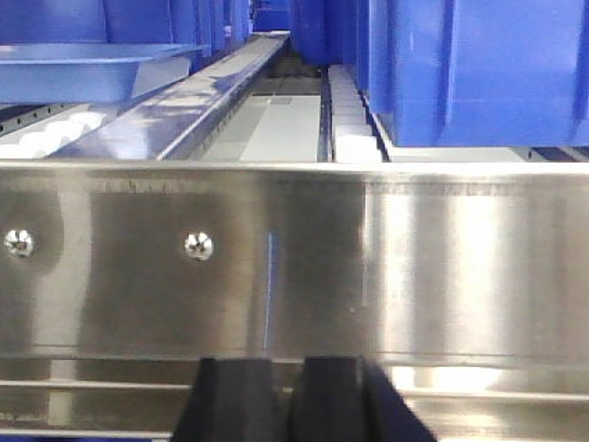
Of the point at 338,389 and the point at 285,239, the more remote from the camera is the point at 285,239.
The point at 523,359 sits 225 millimetres from the camera.
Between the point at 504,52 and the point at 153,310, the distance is 214 millimetres.
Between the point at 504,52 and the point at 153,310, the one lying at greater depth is the point at 504,52.
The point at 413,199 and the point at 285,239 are 42 millimetres apart.
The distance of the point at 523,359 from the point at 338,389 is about 143 millimetres.
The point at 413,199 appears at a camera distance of 213 millimetres.
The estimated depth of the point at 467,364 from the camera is 227 millimetres.
